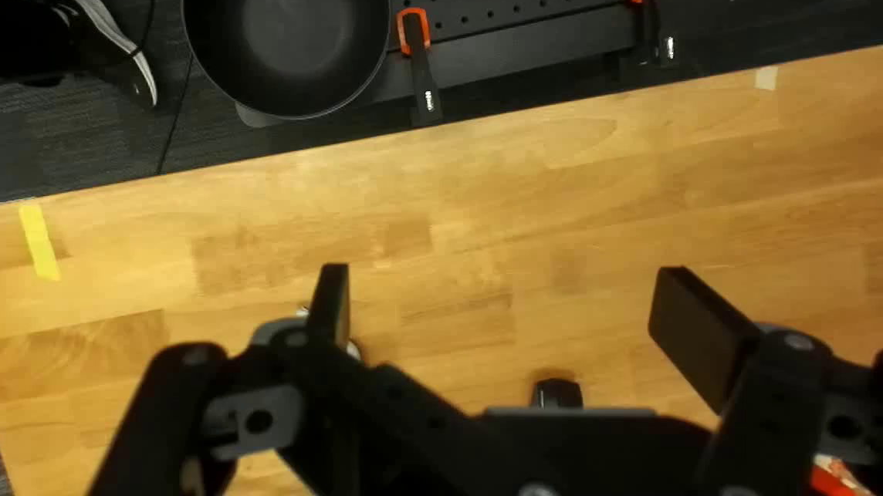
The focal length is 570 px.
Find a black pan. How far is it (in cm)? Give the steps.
Pixel: (287, 18)
Endpoints: (186, 30), (390, 30)
Size in pixels = 390 - 186 = 204 px
True size ≈ 21.2 cm
Distance from the camera = focal length * true size / size in pixels = 570 * 21.2 / 204 = 59.2 cm
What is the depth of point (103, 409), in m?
0.68
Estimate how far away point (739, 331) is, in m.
0.12
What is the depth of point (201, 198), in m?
0.64
